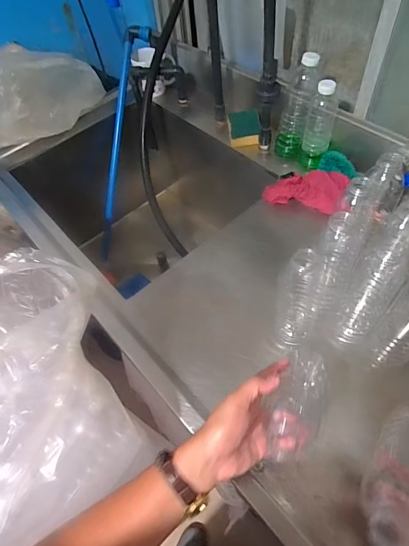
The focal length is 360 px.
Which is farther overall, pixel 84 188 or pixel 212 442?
pixel 84 188

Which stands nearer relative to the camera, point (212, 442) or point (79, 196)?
point (212, 442)

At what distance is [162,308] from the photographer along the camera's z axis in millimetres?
620

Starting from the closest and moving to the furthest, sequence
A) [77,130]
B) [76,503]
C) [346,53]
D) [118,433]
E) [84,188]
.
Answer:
[76,503], [118,433], [346,53], [77,130], [84,188]

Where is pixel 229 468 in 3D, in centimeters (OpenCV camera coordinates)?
(2.5, 19.6, 35.9)

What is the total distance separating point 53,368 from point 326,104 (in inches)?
26.02

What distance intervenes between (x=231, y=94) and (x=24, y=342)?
0.800 meters

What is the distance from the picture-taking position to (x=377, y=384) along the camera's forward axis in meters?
0.542

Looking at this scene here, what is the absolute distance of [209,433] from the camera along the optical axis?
0.353 m

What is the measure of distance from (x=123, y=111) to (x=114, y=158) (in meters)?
0.131

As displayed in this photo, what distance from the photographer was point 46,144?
3.127 ft

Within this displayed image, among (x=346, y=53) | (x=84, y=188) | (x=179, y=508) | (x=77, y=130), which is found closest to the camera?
(x=179, y=508)

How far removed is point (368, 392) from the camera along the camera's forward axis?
54.6cm

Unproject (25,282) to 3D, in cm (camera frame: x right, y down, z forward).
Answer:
(-23.6, 1.2, 47.2)

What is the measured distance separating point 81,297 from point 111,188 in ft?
2.352

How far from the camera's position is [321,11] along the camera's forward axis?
77.6 cm

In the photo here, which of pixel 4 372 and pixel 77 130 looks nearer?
pixel 4 372

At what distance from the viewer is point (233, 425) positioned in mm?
353

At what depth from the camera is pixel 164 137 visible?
110.5cm

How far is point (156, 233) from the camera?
3.916 feet

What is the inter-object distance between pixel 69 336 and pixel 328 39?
829 millimetres

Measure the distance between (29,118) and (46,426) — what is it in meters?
0.826

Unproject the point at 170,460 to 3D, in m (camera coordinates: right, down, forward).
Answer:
(-0.033, 0.182, 0.349)
